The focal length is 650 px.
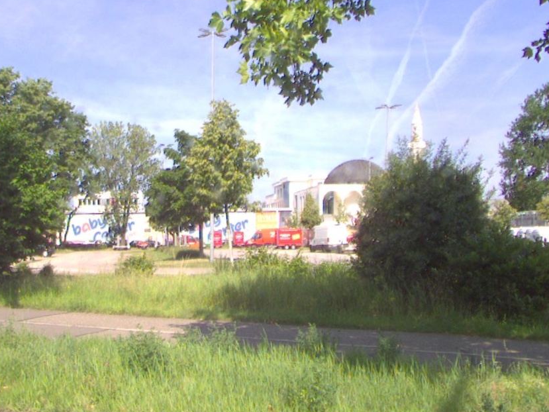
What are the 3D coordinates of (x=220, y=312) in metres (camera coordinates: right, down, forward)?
(-1.15, 2.17, 13.75)

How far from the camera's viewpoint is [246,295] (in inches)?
569

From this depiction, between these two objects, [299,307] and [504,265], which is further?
[299,307]

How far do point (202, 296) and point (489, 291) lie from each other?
19.7 ft

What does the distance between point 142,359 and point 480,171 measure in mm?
9566

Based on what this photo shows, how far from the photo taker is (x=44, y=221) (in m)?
18.3

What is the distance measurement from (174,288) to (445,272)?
609 cm

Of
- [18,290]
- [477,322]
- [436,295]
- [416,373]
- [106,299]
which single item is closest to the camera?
[416,373]

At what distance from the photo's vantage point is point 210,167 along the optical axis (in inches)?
889

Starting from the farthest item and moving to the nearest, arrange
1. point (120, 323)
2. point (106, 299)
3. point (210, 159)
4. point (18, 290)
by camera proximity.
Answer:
1. point (210, 159)
2. point (18, 290)
3. point (106, 299)
4. point (120, 323)

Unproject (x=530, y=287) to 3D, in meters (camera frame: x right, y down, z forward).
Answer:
(4.43, 1.41, 12.34)

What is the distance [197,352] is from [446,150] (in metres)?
8.57

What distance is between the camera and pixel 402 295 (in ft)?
43.6

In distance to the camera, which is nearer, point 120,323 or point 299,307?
point 120,323

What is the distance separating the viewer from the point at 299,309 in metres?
13.6

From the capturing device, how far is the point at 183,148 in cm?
3994

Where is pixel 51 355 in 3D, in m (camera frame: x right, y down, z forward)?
(-2.67, 1.72, 7.43)

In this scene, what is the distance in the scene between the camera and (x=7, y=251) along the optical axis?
18.5 metres

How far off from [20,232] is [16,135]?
118 inches

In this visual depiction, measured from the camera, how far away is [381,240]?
44.7 ft

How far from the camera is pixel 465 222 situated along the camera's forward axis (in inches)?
537

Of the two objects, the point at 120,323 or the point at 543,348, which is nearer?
the point at 543,348

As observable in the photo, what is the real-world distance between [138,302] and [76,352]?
24.3 ft
